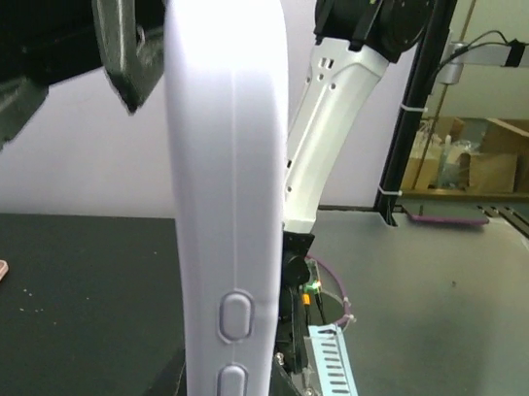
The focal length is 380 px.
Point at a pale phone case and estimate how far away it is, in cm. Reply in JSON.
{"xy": [225, 63], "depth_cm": 4.3}
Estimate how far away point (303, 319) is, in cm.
48.9
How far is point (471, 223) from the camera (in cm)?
73.6
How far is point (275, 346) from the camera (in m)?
0.459
